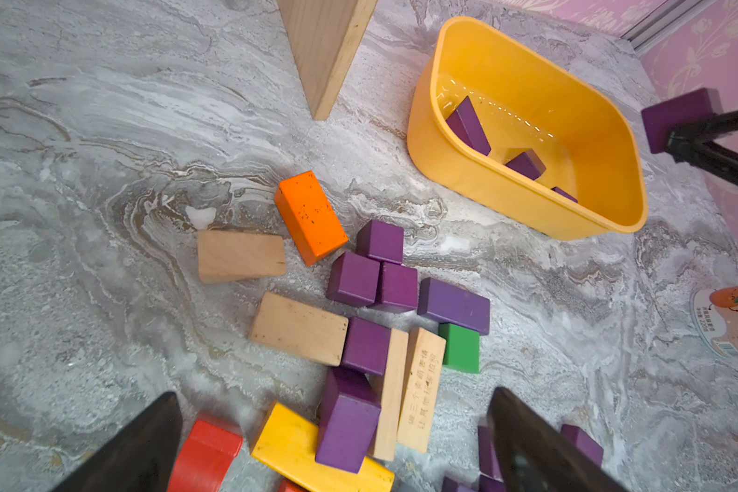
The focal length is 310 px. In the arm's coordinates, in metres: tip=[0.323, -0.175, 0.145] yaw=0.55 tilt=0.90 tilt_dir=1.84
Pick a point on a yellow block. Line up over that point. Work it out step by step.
Yellow block: at (288, 437)
Where the gripper would land: (270, 381)
Error right in the image ≈ 0.011 m
Error up in the image ≈ -0.029 m
Image right, in the arm's axes = (cos(yaw), sin(yaw)) = (cos(0.55), sin(0.55)) = (0.853, 0.523)
Image up, in the arm's axes = (-sin(yaw), cos(yaw)) = (-0.523, 0.853)
Move = error right · image right + error up · image up = 0.011 · (0.853, 0.523) + (-0.029) · (-0.523, 0.853) = (0.025, -0.019) m
Target = tip + move = (0.323, -0.175) + (0.025, -0.019) = (0.348, -0.194) m
Distance to move = √(0.025² + (-0.019)²) = 0.031 m
Lined up before the move (within 0.02 m)? 0.031 ≥ 0.02, so no
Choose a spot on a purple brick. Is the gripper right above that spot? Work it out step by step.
Purple brick: at (350, 404)
Where the gripper would land: (270, 381)
Error right in the image ≈ 0.043 m
Error up in the image ≈ -0.011 m
Image right, in the arm's axes = (cos(yaw), sin(yaw)) = (cos(0.55), sin(0.55)) = (0.853, 0.523)
Image up, in the arm's axes = (-sin(yaw), cos(yaw)) = (-0.523, 0.853)
Move = error right · image right + error up · image up = 0.043 · (0.853, 0.523) + (-0.011) · (-0.523, 0.853) = (0.042, 0.013) m
Target = tip + move = (0.323, -0.175) + (0.042, 0.013) = (0.365, -0.162) m
Distance to move = √(0.042² + 0.013²) = 0.044 m
Lined up (within 0.02 m)? 0.044 ≥ 0.02, so no
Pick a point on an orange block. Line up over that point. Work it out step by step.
Orange block: at (319, 235)
Where the gripper would land: (270, 381)
Error right in the image ≈ 0.024 m
Error up in the image ≈ 0.091 m
Image right, in the arm's axes = (cos(yaw), sin(yaw)) = (cos(0.55), sin(0.55)) = (0.853, 0.523)
Image up, in the arm's axes = (-sin(yaw), cos(yaw)) = (-0.523, 0.853)
Move = error right · image right + error up · image up = 0.024 · (0.853, 0.523) + 0.091 · (-0.523, 0.853) = (-0.027, 0.090) m
Target = tip + move = (0.323, -0.175) + (-0.027, 0.090) = (0.296, -0.085) m
Distance to move = √((-0.027)² + 0.090²) = 0.094 m
Lined up before the move (within 0.02 m)? 0.094 ≥ 0.02, so no
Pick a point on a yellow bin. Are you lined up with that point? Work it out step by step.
Yellow bin: at (540, 109)
Where the gripper would land: (270, 381)
Error right in the image ≈ 0.292 m
Error up in the image ≈ 0.270 m
Image right, in the arm's axes = (cos(yaw), sin(yaw)) = (cos(0.55), sin(0.55)) = (0.853, 0.523)
Image up, in the arm's axes = (-sin(yaw), cos(yaw)) = (-0.523, 0.853)
Move = error right · image right + error up · image up = 0.292 · (0.853, 0.523) + 0.270 · (-0.523, 0.853) = (0.108, 0.383) m
Target = tip + move = (0.323, -0.175) + (0.108, 0.383) = (0.431, 0.208) m
Distance to move = √(0.108² + 0.383²) = 0.398 m
Lined up (within 0.02 m)? 0.398 ≥ 0.02, so no
